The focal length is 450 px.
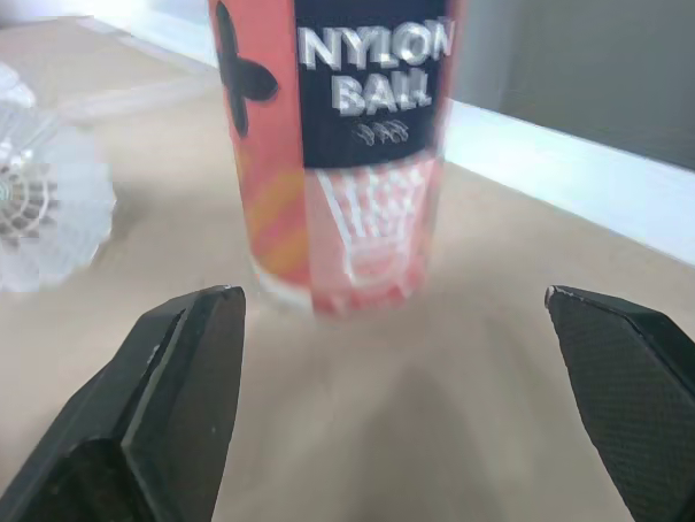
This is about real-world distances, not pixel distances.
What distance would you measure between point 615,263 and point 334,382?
10.8 cm

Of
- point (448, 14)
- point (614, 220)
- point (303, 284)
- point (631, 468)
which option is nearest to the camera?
point (631, 468)

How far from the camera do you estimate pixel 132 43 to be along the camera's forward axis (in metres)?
0.440

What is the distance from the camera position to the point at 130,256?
0.523ft

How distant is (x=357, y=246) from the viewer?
124mm

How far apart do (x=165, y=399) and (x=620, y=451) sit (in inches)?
2.85

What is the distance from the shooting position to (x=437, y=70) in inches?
4.08

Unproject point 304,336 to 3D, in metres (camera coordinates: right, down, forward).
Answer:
(-0.012, 0.021, 0.128)

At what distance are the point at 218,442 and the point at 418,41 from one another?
0.289ft

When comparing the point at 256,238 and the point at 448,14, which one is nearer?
the point at 448,14

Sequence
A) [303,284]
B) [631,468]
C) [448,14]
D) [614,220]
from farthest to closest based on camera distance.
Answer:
[614,220], [303,284], [448,14], [631,468]

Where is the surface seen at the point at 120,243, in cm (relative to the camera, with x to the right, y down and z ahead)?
(-8.3, -0.6, 16.6)

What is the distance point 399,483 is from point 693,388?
5.9 centimetres

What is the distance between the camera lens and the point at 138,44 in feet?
1.428

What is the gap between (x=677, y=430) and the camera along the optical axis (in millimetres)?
64

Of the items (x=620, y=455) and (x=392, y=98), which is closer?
(x=620, y=455)

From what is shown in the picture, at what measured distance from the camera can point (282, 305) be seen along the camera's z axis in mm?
139

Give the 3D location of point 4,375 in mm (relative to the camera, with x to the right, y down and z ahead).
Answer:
(-91, 30, 121)

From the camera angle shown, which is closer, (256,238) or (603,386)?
(603,386)

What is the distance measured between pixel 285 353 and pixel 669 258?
13.8 centimetres

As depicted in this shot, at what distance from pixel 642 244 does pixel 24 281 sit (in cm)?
21.6

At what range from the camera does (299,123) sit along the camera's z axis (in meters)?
0.104

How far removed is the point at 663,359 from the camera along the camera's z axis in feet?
0.217
